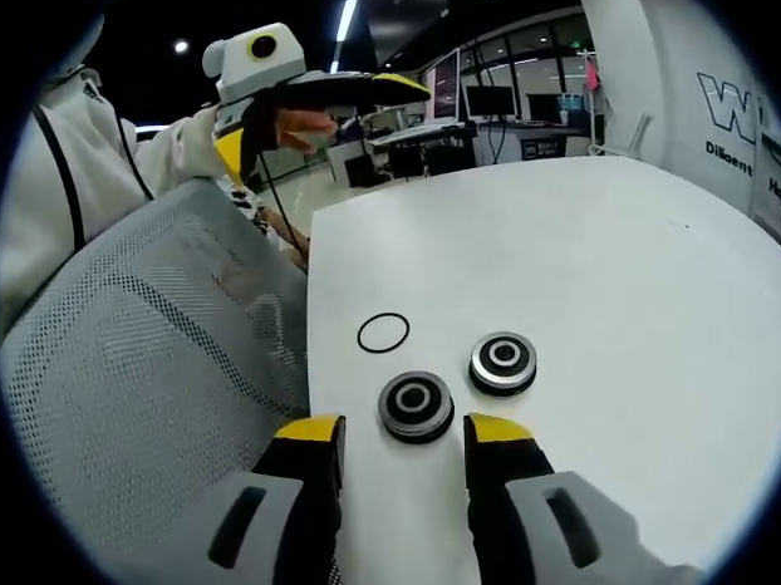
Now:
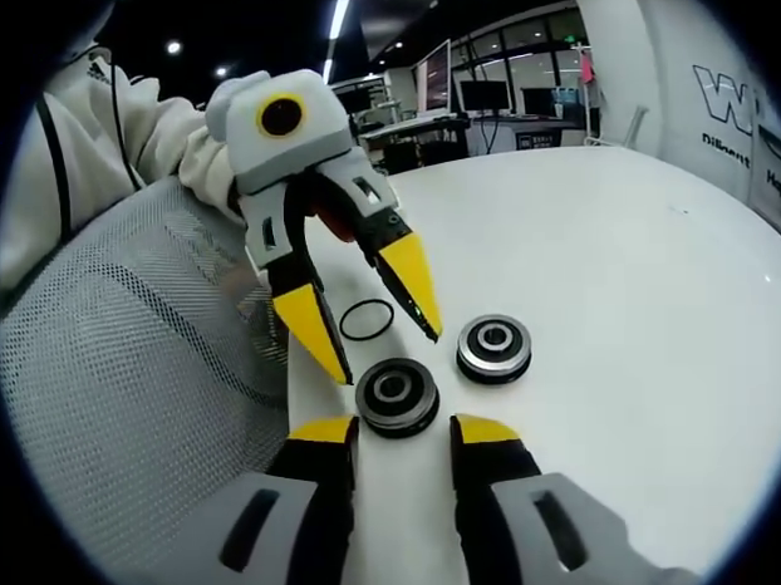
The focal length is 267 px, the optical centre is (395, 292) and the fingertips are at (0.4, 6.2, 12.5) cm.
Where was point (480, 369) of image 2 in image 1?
[490, 382]
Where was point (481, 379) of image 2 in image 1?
[492, 392]
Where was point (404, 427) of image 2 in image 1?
[423, 434]
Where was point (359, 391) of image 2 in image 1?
[382, 401]
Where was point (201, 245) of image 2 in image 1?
[213, 248]
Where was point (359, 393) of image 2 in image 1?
[382, 403]
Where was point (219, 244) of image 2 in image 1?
[231, 246]
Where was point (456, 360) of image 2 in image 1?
[468, 373]
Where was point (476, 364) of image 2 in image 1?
[487, 378]
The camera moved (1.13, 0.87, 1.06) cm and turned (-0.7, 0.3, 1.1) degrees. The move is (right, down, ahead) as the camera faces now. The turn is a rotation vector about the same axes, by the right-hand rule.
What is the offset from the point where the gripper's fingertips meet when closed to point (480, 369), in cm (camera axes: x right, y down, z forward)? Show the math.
Match in image 1: (490, 382)
Lens distortion: too large to triangulate
Depth by eye ≈ 13.1 cm
Right of the camera ≈ 4.4 cm
Down from the camera ≈ 4.0 cm
Offset = (right, down, depth) − fingertips = (4.4, 4.0, 13.1) − (0.4, 6.2, 12.5) = (4.0, -2.2, 0.6) cm
Between the fingers? no
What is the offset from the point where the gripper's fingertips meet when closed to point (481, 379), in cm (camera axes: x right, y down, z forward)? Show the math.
Match in image 1: (492, 392)
Lens distortion: too large to triangulate
Depth by eye ≈ 13.3 cm
Right of the camera ≈ 4.6 cm
Down from the camera ≈ 4.7 cm
Offset = (right, down, depth) − fingertips = (4.6, 4.7, 13.3) − (0.4, 6.2, 12.5) = (4.2, -1.5, 0.8) cm
Between the fingers? maybe
